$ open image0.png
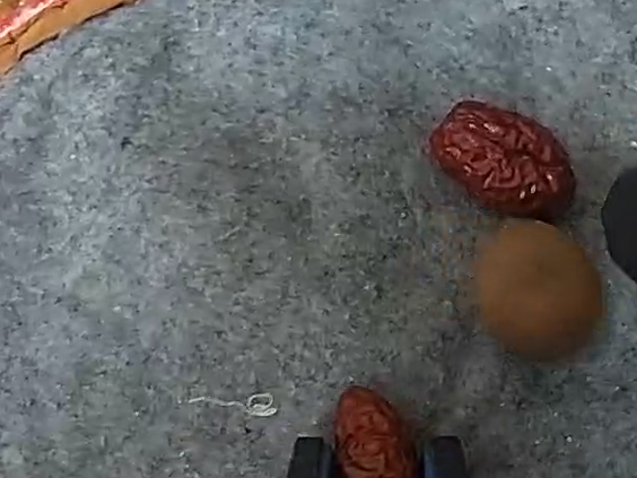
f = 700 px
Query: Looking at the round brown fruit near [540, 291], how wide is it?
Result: The round brown fruit near [540, 291]: about 2.4 cm.
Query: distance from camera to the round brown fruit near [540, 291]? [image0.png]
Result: Depth: 12.0 cm.
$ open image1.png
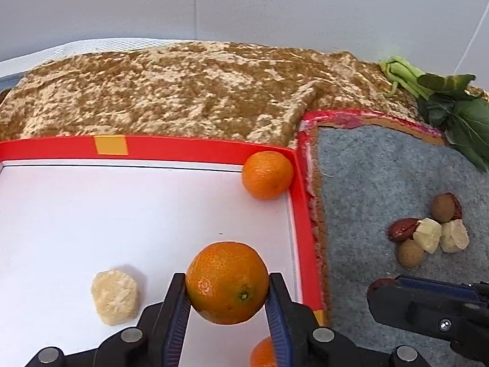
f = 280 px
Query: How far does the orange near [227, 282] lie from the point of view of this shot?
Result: Around 10.0 cm.
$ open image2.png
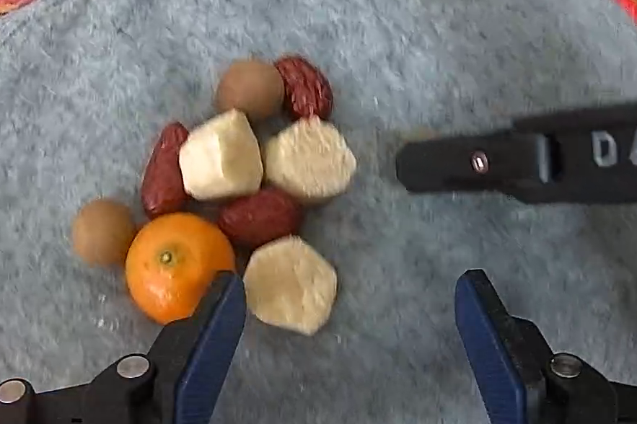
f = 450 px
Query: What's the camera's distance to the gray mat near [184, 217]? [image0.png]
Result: About 13.5 cm.
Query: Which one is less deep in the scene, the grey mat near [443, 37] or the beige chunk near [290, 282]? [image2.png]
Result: The beige chunk, I think.
